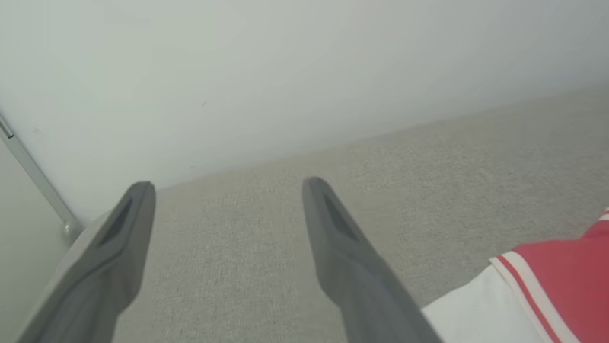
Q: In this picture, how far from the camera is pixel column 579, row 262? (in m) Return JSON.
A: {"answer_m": 0.254}
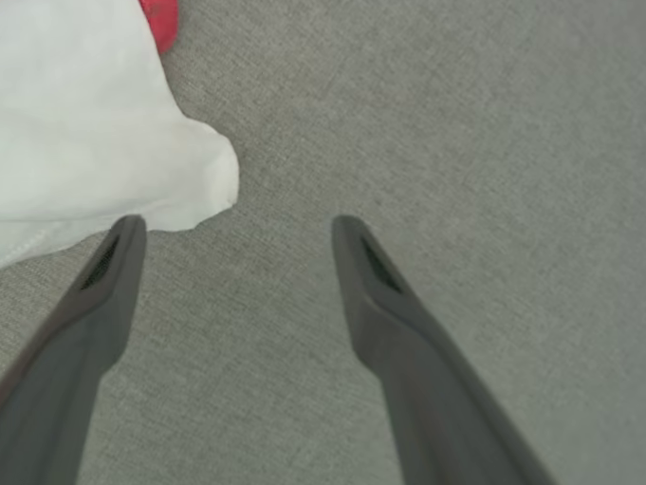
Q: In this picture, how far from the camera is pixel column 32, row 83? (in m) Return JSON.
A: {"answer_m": 0.130}
